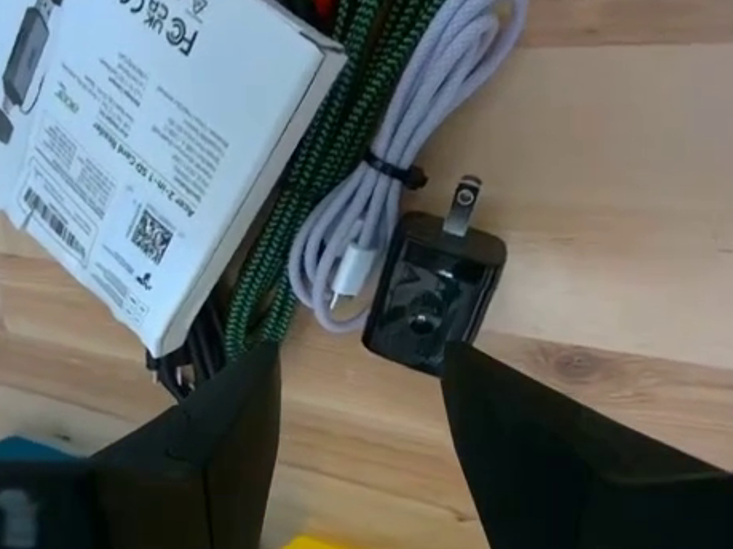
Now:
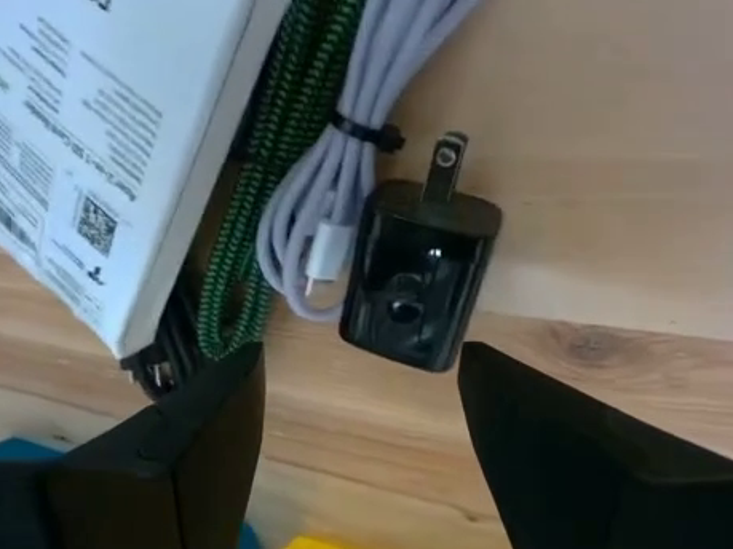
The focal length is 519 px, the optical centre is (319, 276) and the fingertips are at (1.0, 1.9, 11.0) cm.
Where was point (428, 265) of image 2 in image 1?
[448, 285]
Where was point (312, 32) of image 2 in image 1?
[352, 83]
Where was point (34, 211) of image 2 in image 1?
[88, 220]
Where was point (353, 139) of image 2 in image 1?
[384, 176]
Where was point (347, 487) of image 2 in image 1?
[348, 489]
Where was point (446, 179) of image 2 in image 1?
[464, 215]
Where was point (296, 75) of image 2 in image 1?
[336, 118]
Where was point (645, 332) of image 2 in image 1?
[620, 353]
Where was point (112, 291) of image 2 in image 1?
[159, 295]
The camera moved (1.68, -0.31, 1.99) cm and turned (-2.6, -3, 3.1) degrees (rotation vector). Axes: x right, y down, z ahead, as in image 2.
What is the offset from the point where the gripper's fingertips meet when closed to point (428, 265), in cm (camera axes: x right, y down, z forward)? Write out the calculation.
Match in image 1: (448, 285)
Lens distortion: small
With the camera's turn undone = (448, 285) rotated by (2.6, 3, -3.1) degrees = (477, 254)
Shift in x = 477 - 428 = 49 px
Pixels from centre = 477 - 319 = 158 px
Depth = (focal length · move right - pixels from centre · move ahead) / shift = (519 · 1.68 - 158 · 1.99) / 49 = (871.92 - 314.42) / 49 = 557.5 / 49 = 11.4 cm
Right of the camera = (x - centre x) · depth / focal length = (428 - 319) · 11.4 / 519 = 2.4 cm
Down from the camera = (y - centre y) · depth / focal length = (265 - 276) · 11.4 / 519 = -0.2 cm
From the fingertips = (right, down, depth) - fingertips = (2.4, -0.2, 11.4) - (1.0, 1.9, 11.0) = (1.4, -2.1, 0.4) cm
Would the fingertips close on that exact spot? no
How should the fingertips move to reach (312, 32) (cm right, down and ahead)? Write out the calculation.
Match in image 1: (352, 83)
Lens distortion: small
With the camera's turn undone = (352, 83) rotated by (2.6, 3, -3.1) degrees = (369, 53)
Shift in x = 369 - 312 = 57 px
Pixels from centre = 369 - 319 = 50 px
Depth = (focal length · move right - pixels from centre · move ahead) / shift = (519 · 1.68 - 50 · 1.99) / 57 = (871.92 - 99.5) / 57 = 772.42 / 57 = 13.6 cm
Right of the camera = (x - centre x) · depth / focal length = (312 - 319) · 13.6 / 519 = -0.2 cm
Down from the camera = (y - centre y) · depth / focal length = (32 - 276) · 13.6 / 519 = -6.4 cm
From the fingertips = (right, down, depth) - fingertips = (-0.2, -6.4, 13.6) - (1.0, 1.9, 11.0) = (-1.2, -8.3, 2.6) cm
Would the fingertips close on that exact spot? no
